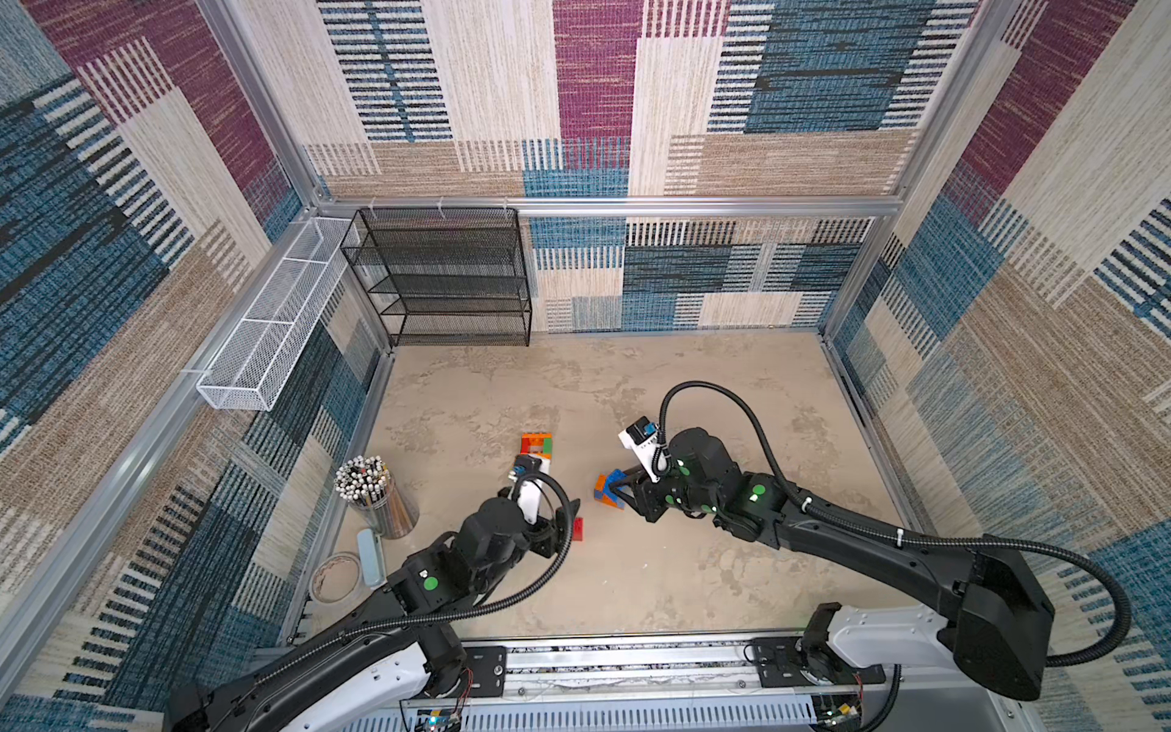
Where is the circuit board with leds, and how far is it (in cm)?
(834, 712), 72.3 cm
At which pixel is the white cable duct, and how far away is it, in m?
(504, 714), 0.720 m
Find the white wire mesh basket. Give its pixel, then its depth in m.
(250, 370), 0.716 m
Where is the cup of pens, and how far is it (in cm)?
(368, 484), 76.6 cm
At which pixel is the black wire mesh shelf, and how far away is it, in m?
(435, 276), 1.120 m
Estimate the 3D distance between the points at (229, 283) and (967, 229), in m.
1.24
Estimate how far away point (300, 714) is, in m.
0.47
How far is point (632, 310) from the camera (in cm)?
121.9
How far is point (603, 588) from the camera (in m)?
0.84
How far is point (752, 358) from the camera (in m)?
1.20
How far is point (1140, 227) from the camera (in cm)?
55.2
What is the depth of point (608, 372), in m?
1.16
